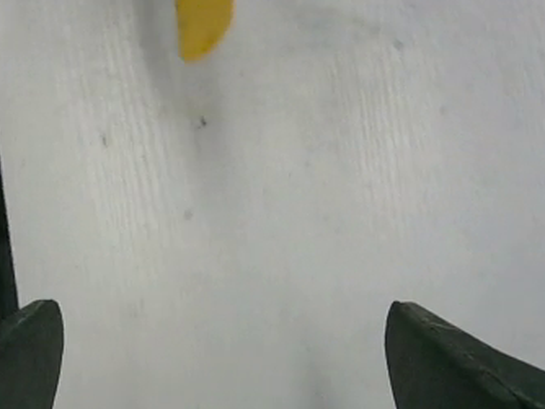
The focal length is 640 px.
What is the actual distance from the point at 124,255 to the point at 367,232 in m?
0.118

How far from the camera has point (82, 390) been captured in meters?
0.308

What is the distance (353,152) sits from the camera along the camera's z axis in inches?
12.24

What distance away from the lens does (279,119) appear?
31.5 centimetres

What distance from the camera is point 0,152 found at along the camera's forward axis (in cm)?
32.2

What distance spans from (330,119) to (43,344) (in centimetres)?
21.0

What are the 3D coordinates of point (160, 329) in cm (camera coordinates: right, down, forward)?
(-5.5, 6.1, 30.8)

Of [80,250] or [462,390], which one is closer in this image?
[462,390]

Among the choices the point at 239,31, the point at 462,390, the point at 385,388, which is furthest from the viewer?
the point at 239,31

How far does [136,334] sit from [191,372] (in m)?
0.033

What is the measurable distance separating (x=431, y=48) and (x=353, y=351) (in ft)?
0.487

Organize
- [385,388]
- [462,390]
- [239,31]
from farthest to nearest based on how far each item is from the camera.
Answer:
[239,31] → [385,388] → [462,390]

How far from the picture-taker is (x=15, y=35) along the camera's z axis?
0.327 m

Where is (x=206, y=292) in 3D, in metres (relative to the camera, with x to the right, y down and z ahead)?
(-0.032, 0.043, 0.309)

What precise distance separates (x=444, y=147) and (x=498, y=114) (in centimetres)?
2.9

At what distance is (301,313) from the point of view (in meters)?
0.305

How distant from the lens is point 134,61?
322 millimetres

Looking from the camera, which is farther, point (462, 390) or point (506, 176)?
point (506, 176)

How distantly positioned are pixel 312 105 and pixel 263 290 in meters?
0.092

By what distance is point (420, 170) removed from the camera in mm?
308

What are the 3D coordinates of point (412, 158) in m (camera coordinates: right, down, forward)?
(0.065, -0.021, 0.309)

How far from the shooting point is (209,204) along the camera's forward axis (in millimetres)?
313
